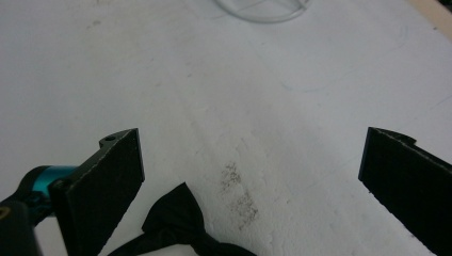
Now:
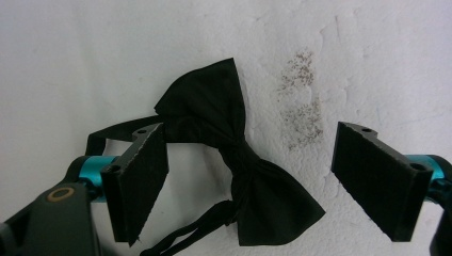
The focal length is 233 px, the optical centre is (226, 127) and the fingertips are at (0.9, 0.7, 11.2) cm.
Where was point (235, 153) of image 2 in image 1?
[201, 243]
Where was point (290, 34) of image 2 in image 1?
[218, 155]
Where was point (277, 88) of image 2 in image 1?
[220, 190]
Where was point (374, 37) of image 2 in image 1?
[268, 143]
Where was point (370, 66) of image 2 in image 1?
[272, 160]
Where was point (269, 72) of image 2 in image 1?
[211, 182]
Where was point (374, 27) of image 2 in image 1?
[266, 137]
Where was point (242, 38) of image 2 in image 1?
[190, 166]
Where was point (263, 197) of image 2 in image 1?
out of view
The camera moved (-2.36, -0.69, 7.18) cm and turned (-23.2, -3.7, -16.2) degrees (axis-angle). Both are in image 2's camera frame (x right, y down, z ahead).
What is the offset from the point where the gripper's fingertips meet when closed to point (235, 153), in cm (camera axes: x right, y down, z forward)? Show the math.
Match in image 1: (201, 243)
Lens distortion: small
Without the rotation = (201, 243) rotated by (23.2, 3.7, 16.2) degrees = (202, 133)
Shift in x = 202 − 235 = -33 px
Pixels from centre = 202 − 226 = -24 px
Depth = (focal length × move right − pixels from centre × move ahead) / shift = (233 × (-2.36) − (-24) × 7.18) / (-33) = (-549.88 − (-172.32)) / (-33) = -377.56 / (-33) = 11.4 cm
Right of the camera = (x − centre x) × depth / focal length = (235 − 226) × 11.4 / 233 = 0.4 cm
Down from the camera = (y − centre y) × depth / focal length = (153 − 127) × 11.4 / 233 = 1.3 cm
From the fingertips = (right, down, depth) − fingertips = (0.4, 1.3, 11.4) − (0.9, 0.7, 11.2) = (-0.5, 0.6, 0.2) cm
Between the fingers? yes
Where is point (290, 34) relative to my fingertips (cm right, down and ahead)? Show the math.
Match in image 1: (218, 155)
Lens distortion: small
Without the rotation = (218, 155) rotated by (23.2, 3.7, 16.2) degrees = (239, 59)
Shift in x = 239 − 290 = -51 px
Pixels from centre = 239 − 226 = 13 px
Depth = (focal length × move right − pixels from centre × move ahead) / shift = (233 × (-2.36) − 13 × 7.18) / (-51) = (-549.88 − 93.34) / (-51) = -643.22 / (-51) = 12.6 cm
Right of the camera = (x − centre x) × depth / focal length = (290 − 226) × 12.6 / 233 = 3.5 cm
Down from the camera = (y − centre y) × depth / focal length = (34 − 127) × 12.6 / 233 = -5.0 cm
From the fingertips = (right, down, depth) − fingertips = (3.5, -5.0, 12.6) − (0.9, 0.7, 11.2) = (2.6, -5.7, 1.4) cm
Between the fingers? no
